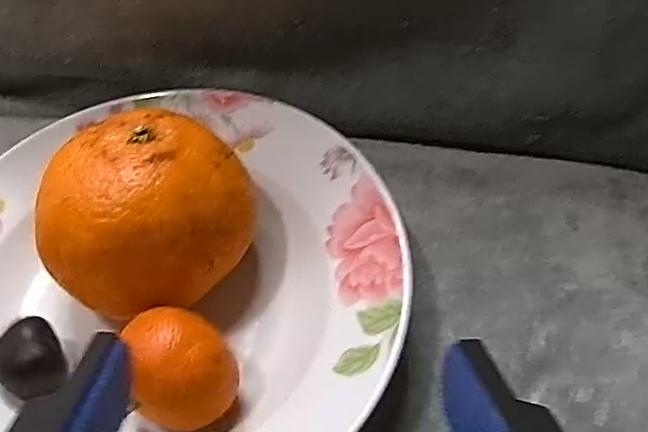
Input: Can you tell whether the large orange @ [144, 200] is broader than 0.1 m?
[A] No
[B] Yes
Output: [A]
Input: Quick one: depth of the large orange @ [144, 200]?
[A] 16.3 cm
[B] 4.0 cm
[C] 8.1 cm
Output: [A]
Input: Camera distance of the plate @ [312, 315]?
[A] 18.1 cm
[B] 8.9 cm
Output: [A]
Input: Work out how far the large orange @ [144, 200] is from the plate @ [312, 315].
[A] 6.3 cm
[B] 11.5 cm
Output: [A]
